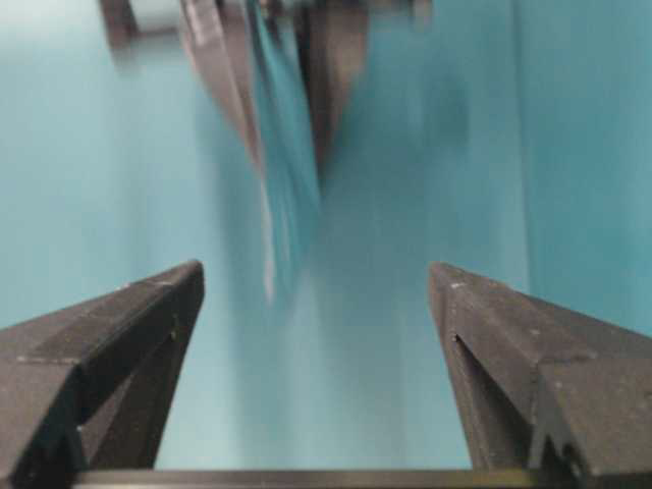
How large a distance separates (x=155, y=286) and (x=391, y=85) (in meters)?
0.29

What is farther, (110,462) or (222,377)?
(222,377)

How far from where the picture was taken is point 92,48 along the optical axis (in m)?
0.39

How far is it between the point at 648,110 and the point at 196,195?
279 mm

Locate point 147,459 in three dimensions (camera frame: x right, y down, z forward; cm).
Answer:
(-3.2, 3.7, 12.1)

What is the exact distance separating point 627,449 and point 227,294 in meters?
0.34

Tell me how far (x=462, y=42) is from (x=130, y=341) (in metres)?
0.34

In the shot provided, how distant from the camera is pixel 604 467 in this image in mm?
76

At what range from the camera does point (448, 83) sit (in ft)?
1.30

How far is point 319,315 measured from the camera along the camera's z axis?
404 millimetres

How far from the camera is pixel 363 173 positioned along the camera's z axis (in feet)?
1.30

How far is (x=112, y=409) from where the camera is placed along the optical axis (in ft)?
0.41

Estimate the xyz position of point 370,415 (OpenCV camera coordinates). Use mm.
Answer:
(30, 99, 409)

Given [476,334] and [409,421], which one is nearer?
[476,334]

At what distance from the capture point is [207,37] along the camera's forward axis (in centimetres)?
29.8

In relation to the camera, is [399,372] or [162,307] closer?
[162,307]

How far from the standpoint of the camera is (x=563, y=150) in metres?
0.40

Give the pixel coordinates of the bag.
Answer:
(280,154)
